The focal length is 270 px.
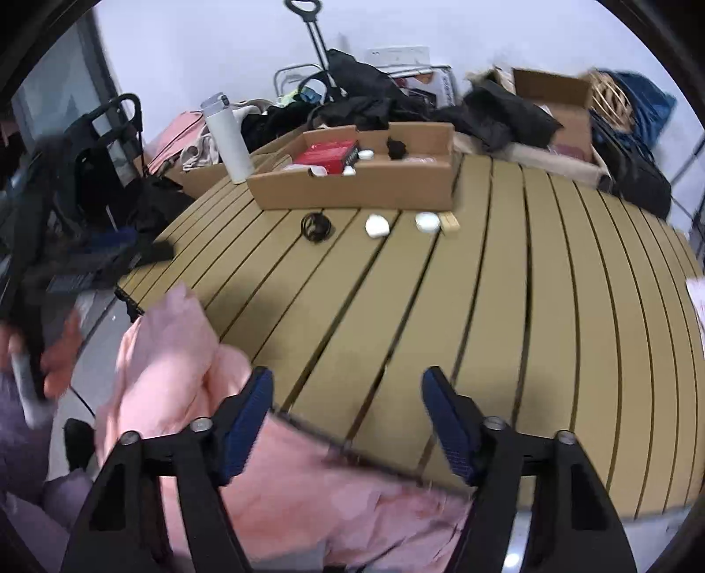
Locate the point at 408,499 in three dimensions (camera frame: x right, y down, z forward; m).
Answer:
(0.042, 0.140, 0.148)

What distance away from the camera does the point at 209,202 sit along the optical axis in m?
0.53

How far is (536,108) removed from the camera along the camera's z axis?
1.027 feet

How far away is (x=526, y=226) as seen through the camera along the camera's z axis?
0.29 m

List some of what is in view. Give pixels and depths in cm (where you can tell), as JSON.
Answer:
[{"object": "slatted wooden table", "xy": [528, 287], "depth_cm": 24.0}, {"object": "white bottle", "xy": [227, 136], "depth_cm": 46.1}, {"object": "black coiled band", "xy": [315, 227]}, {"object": "tan block", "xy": [450, 222], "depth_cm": 29.8}, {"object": "shallow cardboard tray", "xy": [352, 194], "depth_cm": 34.8}, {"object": "red box", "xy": [328, 154], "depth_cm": 43.8}]

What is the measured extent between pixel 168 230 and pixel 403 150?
53.0 centimetres

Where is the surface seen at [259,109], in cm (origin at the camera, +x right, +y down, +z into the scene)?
(-32.4, -69.4, 77.7)

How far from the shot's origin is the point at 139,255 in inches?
4.98

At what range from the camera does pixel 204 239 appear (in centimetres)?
42.4

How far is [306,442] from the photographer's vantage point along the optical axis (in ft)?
0.63

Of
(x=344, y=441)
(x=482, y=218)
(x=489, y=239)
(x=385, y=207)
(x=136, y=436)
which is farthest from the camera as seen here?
(x=385, y=207)

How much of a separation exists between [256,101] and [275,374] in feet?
3.16

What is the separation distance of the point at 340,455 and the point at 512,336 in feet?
0.58

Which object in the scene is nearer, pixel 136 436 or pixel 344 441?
pixel 136 436

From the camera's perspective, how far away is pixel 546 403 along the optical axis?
16.3 centimetres

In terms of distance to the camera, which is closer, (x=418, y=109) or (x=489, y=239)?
(x=489, y=239)

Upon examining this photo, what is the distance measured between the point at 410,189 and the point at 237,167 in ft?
1.37

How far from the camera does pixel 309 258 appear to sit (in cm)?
32.3
